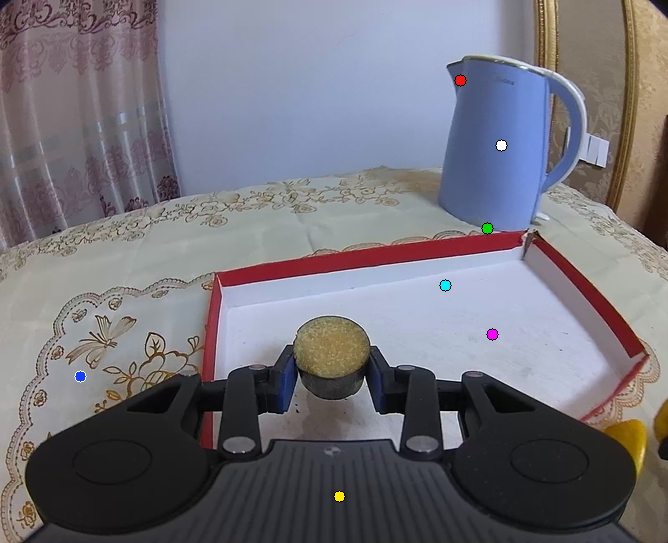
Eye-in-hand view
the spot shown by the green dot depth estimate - 38.3 cm
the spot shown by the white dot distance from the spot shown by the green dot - 11.4 cm
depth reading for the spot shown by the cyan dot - 27.3 cm
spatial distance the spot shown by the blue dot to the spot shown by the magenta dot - 33.7 cm
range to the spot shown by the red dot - 33.5 cm
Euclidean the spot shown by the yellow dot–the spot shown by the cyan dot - 25.0 cm
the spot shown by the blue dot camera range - 18.3 cm
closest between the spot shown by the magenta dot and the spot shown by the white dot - The spot shown by the magenta dot
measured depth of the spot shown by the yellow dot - 4.7 cm
